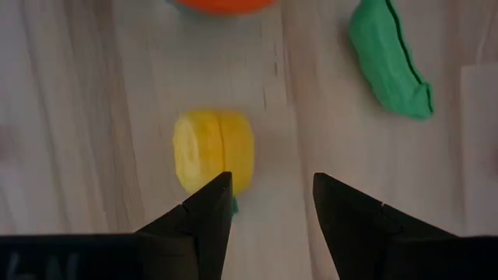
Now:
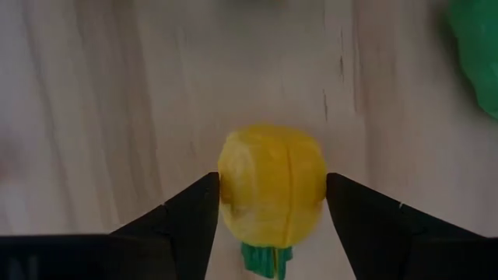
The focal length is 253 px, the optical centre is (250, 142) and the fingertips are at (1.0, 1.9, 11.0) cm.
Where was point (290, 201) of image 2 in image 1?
[224, 162]
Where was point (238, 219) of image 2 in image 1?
[189, 181]
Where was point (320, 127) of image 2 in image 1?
[262, 116]
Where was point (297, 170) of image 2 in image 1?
[228, 140]
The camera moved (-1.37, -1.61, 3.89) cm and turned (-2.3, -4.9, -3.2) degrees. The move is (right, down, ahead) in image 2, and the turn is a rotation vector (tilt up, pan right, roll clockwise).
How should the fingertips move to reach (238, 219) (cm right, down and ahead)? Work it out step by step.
Match in image 1: (189, 181)
Lens distortion: small
Without the rotation = (189, 181) rotated by (2.3, 4.9, 3.2) degrees = (210, 167)
Parallax in y = 167 - 219 = -52 px
Pixels from centre = 167 - 142 = 25 px
Depth = (focal length * move down - pixels from centre * move ahead) / parallax = (253 * (-1.61) - 25 * 3.89) / (-52) = (-407.33 - 97.25) / (-52) = -504.58 / (-52) = 9.7 cm
Right of the camera = (x - centre x) * depth / focal length = (238 - 250) * 9.7 / 253 = -0.5 cm
Down from the camera = (y - centre y) * depth / focal length = (219 - 142) * 9.7 / 253 = 3.0 cm
From the fingertips = (right, down, depth) - fingertips = (-0.5, 3.0, 9.7) - (1.0, 1.9, 11.0) = (-1.5, 1.1, -1.3) cm
Between the fingers? yes
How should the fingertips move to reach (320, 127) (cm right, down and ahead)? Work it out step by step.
Match in image 1: (262, 116)
Lens distortion: small
Without the rotation = (262, 116) rotated by (2.3, 4.9, 3.2) degrees = (286, 107)
Parallax in x = 286 - 320 = -34 px
Pixels from centre = 286 - 250 = 36 px
Depth = (focal length * move right - pixels from centre * move ahead) / parallax = (253 * (-1.37) - 36 * 3.89) / (-34) = (-346.61 - 140.04) / (-34) = -486.65 / (-34) = 14.3 cm
Right of the camera = (x - centre x) * depth / focal length = (320 - 250) * 14.3 / 253 = 4.0 cm
Down from the camera = (y - centre y) * depth / focal length = (127 - 142) * 14.3 / 253 = -0.8 cm
From the fingertips = (right, down, depth) - fingertips = (4.0, -0.8, 14.3) - (1.0, 1.9, 11.0) = (3.0, -2.7, 3.3) cm
Between the fingers? no
